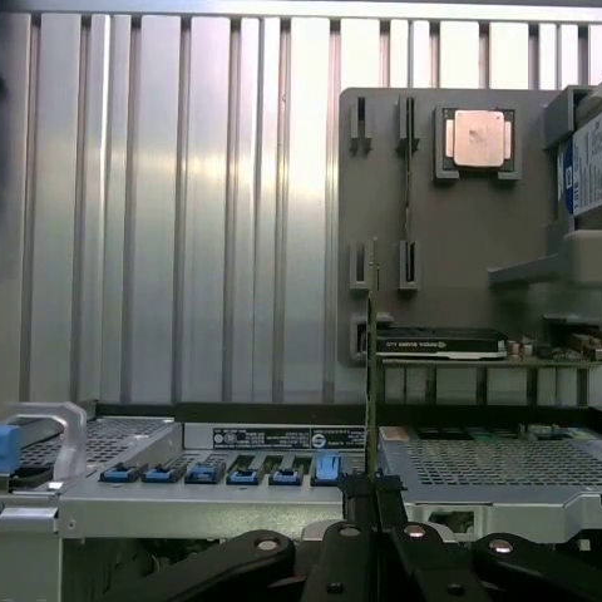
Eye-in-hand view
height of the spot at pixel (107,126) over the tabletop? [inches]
Around 0.0 in
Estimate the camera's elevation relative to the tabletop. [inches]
Around 15.2 in
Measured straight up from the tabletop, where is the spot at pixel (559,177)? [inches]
Around 0.8 in
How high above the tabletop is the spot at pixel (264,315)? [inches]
Around 0.0 in
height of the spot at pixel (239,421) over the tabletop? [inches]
Around 0.6 in
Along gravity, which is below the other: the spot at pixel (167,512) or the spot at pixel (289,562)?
The spot at pixel (167,512)
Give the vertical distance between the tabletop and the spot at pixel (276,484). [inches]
Around 5.8 in
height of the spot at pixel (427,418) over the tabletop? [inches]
Around 0.7 in
